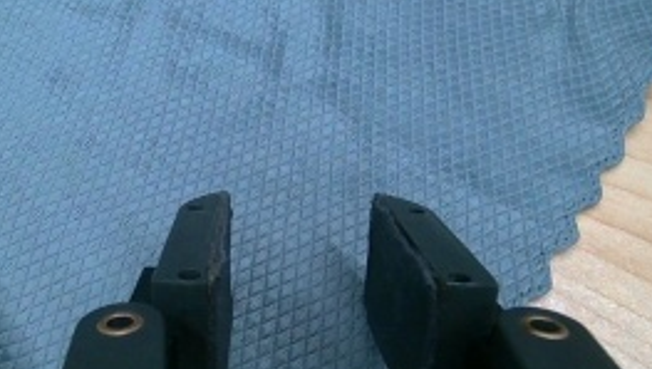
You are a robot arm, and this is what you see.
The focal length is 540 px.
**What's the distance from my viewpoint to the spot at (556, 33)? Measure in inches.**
6 inches or so.

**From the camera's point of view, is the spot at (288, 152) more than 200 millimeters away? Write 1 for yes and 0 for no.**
0

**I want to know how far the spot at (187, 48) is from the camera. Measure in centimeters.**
Roughly 14 centimeters from the viewpoint.

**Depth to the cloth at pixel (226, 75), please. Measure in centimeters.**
14 centimeters, roughly.

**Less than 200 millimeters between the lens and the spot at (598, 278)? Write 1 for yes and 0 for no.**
1

